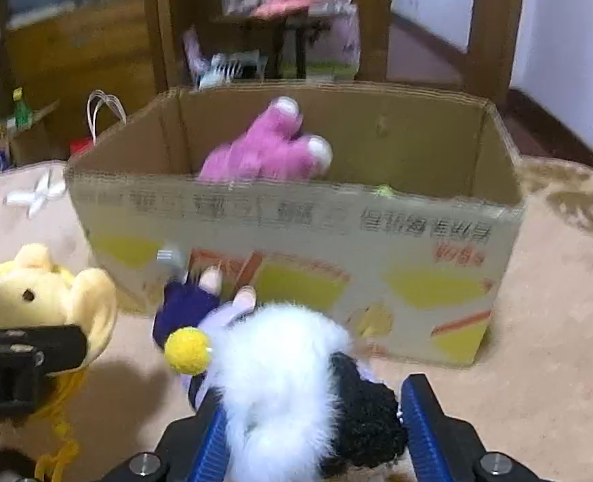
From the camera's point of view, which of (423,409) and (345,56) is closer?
(423,409)

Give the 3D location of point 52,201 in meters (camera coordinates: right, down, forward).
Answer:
(-0.274, -0.050, 0.413)

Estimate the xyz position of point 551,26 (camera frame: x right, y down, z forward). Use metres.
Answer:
(1.132, -1.013, 1.469)

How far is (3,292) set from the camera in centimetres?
14.7

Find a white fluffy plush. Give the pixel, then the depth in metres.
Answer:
(282,390), 0.098 metres

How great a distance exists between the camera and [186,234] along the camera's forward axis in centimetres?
21.1

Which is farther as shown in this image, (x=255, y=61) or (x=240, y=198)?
(x=255, y=61)

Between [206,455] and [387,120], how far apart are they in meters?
0.263

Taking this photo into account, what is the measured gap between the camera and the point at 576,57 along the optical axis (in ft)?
4.385

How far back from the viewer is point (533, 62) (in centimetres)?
168.3

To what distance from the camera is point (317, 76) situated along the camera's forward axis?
1.479m

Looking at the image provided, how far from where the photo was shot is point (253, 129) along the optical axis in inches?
11.52

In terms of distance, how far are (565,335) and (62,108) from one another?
5.496ft

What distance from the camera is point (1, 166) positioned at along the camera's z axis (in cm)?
91.6

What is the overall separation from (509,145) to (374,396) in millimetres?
164

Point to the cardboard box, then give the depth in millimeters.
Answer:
(295, 234), 193 millimeters

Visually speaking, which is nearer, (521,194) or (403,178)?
(521,194)

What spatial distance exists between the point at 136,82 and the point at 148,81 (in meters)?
0.046

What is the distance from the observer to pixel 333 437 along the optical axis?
94 mm
